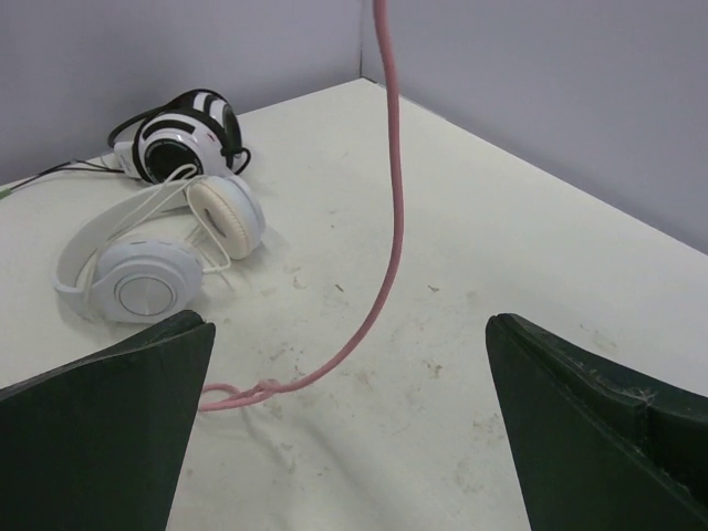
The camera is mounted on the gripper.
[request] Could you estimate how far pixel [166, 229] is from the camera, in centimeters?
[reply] It's 53.1 centimeters away.
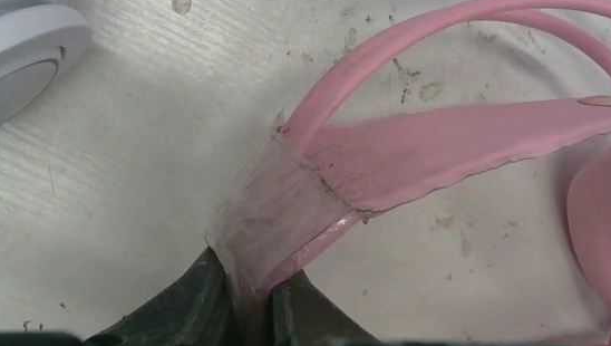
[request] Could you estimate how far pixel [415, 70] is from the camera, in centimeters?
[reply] It's 19.3 centimeters away.
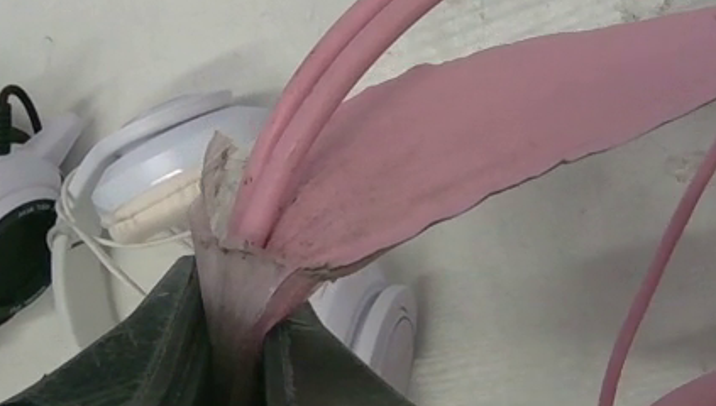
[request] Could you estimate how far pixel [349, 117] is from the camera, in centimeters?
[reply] It's 12.5 centimeters away.
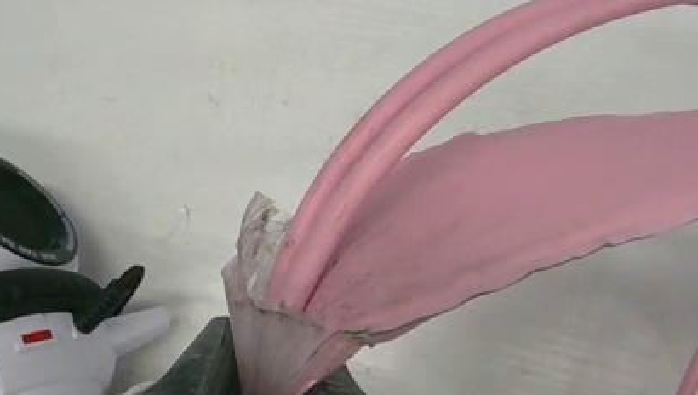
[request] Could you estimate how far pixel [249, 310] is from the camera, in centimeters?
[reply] It's 11.6 centimeters away.
